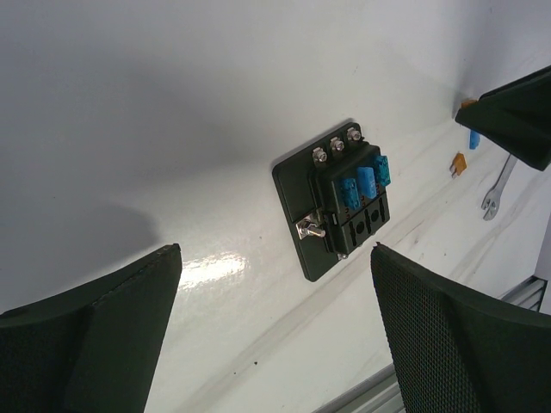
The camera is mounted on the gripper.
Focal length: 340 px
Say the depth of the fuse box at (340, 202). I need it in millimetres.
199 millimetres
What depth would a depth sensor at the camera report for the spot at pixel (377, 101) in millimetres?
224 millimetres
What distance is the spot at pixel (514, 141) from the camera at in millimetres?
256 millimetres
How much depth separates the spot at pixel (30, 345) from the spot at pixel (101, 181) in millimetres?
73 millimetres
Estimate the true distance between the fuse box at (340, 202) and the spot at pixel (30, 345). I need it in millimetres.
163 millimetres
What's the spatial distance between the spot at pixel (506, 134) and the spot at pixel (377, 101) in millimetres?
117 millimetres
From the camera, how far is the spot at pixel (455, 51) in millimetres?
267 millimetres
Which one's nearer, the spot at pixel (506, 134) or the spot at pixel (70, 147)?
The spot at pixel (70, 147)
